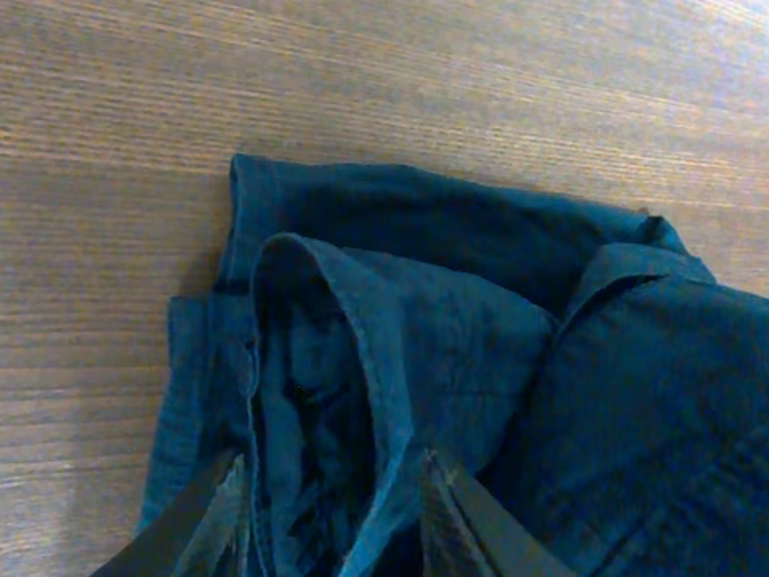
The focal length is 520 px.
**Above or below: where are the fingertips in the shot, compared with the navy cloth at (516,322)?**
below

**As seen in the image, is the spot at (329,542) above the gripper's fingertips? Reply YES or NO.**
NO

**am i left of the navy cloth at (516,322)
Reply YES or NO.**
YES

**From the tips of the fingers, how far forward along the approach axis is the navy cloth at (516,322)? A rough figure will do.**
0.11 metres

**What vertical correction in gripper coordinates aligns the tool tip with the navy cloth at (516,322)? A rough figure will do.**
down: 0.03 metres

